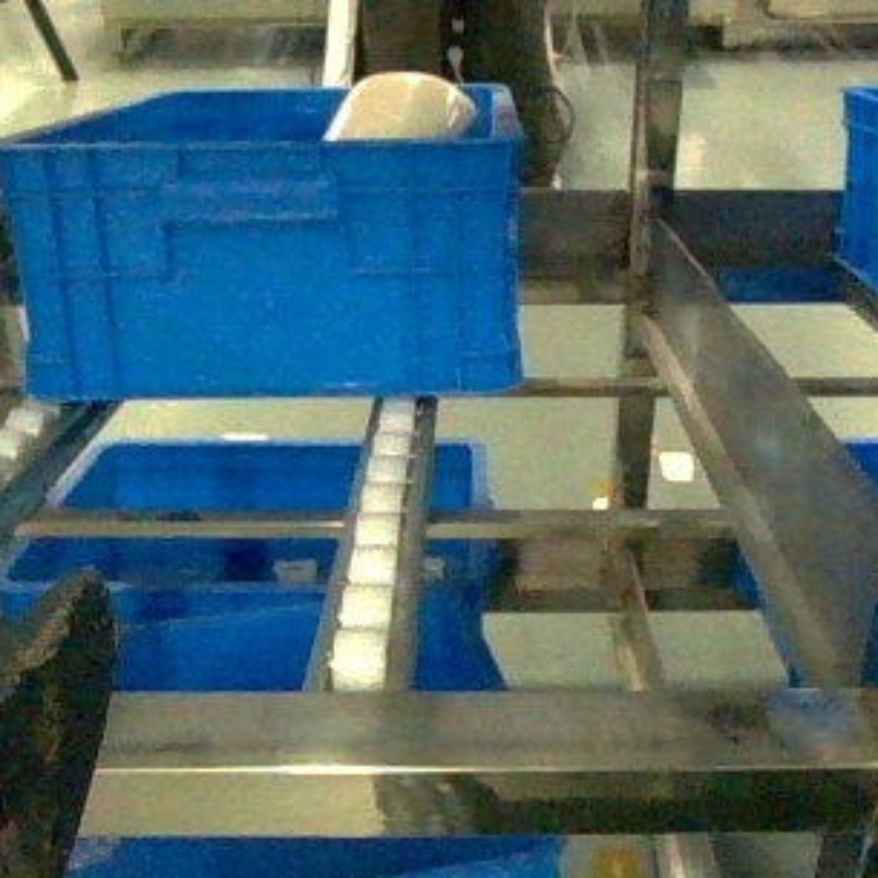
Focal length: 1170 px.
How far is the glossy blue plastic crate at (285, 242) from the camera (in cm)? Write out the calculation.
True size ≈ 30.0 cm
Edge pixels: (17, 247), (518, 239)
Size in the image = √((518 - 17)² + (247 - 239)²) = 501 px
Distance from the camera = focal length · true size / size in the image = 1170 · 30.0 / 501 = 70.1 cm
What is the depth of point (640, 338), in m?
1.035
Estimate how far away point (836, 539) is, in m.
0.534
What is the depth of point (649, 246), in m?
1.079
